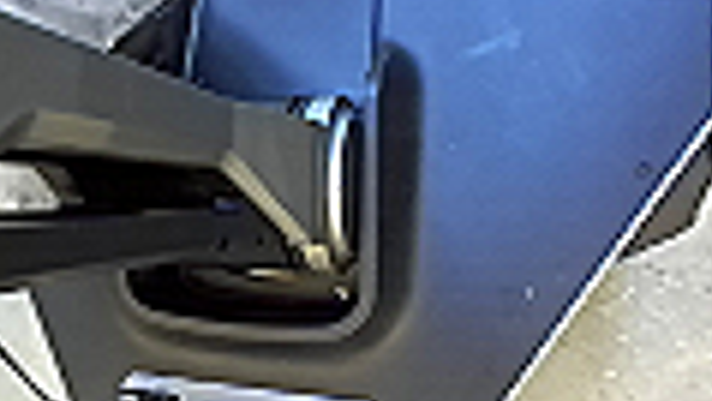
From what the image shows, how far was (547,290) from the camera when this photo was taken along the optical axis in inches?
14.67

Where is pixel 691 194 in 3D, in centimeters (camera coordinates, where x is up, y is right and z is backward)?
(0.4, 23.1, -38.3)

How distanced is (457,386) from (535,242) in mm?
115

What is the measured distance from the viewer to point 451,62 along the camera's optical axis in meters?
0.40

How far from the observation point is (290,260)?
358 mm

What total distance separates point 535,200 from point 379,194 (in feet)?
0.36

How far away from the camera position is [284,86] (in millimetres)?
445

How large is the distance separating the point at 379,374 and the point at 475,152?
0.18 metres

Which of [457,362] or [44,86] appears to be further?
[457,362]

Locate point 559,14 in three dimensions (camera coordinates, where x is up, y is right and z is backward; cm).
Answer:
(12.9, 14.1, -38.8)

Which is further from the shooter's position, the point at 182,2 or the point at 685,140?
the point at 182,2

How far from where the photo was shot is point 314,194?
0.33 meters

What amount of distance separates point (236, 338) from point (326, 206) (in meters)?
0.16

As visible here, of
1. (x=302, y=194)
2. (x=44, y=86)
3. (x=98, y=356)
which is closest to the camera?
(x=44, y=86)

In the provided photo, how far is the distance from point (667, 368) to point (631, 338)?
0.169ft

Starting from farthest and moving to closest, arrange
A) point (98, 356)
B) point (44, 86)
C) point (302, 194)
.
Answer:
point (98, 356)
point (302, 194)
point (44, 86)

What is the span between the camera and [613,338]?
0.61 metres

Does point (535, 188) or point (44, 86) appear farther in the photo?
point (535, 188)

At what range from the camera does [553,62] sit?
0.39 m

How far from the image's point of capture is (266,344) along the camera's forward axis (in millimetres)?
420

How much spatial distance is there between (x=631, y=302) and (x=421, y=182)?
0.36 m

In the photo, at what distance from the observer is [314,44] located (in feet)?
1.45

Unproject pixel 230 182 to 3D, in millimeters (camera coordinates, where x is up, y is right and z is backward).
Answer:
(9, -66, -284)
